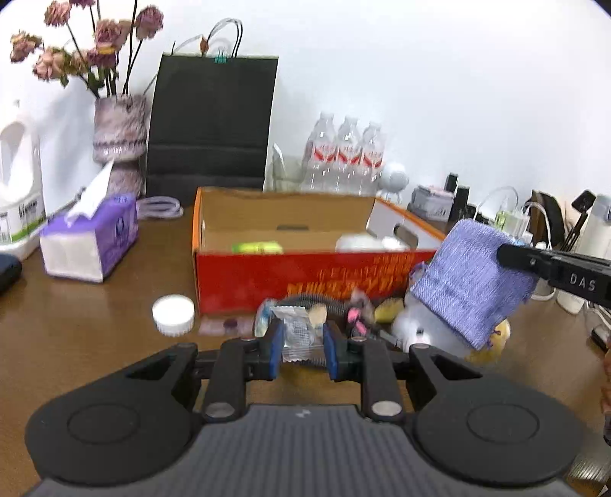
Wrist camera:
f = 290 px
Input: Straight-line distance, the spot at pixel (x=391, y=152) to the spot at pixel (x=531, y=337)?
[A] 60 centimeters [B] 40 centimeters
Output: [A]
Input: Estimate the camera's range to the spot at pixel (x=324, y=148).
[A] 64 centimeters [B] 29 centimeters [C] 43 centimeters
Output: [A]
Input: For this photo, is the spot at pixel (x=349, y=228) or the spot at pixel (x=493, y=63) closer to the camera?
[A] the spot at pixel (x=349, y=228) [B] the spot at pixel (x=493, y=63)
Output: [A]
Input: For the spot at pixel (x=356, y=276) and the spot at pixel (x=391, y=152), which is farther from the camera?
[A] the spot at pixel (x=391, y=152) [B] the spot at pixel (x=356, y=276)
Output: [A]
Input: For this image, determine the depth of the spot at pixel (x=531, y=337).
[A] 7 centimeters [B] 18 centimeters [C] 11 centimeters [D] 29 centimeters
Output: [D]
